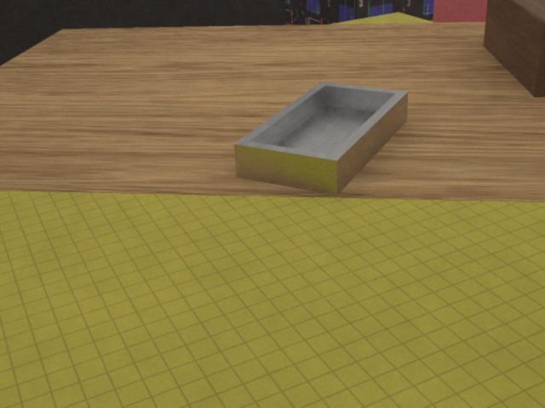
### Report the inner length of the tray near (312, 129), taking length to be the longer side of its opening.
About 9.4 cm.

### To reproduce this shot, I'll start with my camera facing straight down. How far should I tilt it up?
About 62°.

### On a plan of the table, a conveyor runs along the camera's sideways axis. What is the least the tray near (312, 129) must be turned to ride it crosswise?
About 29°.

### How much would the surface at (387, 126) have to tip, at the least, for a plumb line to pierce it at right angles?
About 90°.

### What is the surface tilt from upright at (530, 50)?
About 0°.

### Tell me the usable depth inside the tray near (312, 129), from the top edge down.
About 1.3 cm.

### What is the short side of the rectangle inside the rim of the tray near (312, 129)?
About 4.5 cm.

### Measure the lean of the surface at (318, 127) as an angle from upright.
About 90°.

